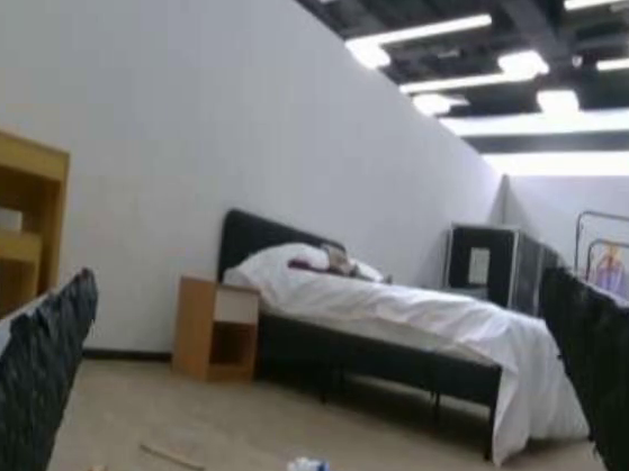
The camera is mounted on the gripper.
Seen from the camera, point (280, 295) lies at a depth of 3234 millimeters.
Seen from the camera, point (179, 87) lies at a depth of 3324 millimeters.
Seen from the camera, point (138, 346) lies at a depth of 3136 millimeters.
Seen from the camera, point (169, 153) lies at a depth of 3283 millimeters.
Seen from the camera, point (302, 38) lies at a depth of 4172 millimeters.
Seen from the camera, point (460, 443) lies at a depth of 2655 millimeters.
